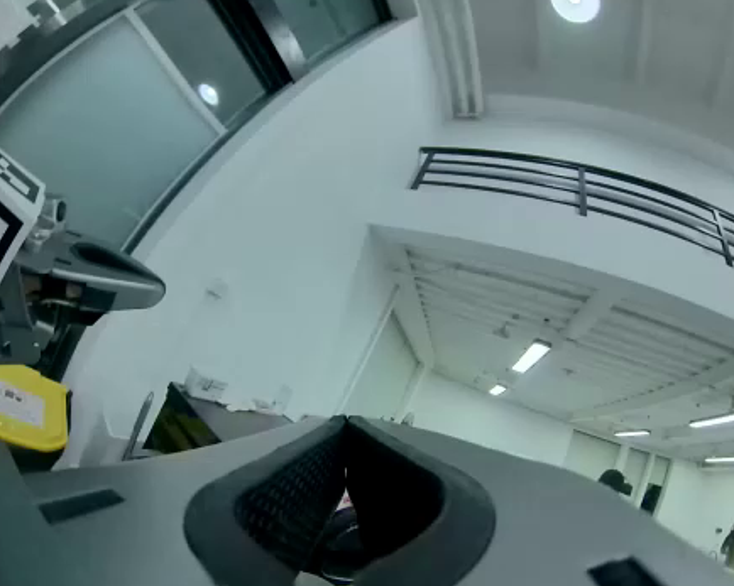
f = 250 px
What's the range from the camera to point 499,83? Round it. Answer: 2.5 m
What is the depth separation between point 220,326 and point 345,291, the farther of the two? Round it. Answer: 0.9 m
Which one is farther, camera-wise: point 369,83 or point 513,173? Answer: point 513,173
Judge whether point 300,68 lies more than 0.5 m away from the camera. Answer: yes
Looking at this photo, what's the depth of point 320,274? Round it. Answer: 1.7 m
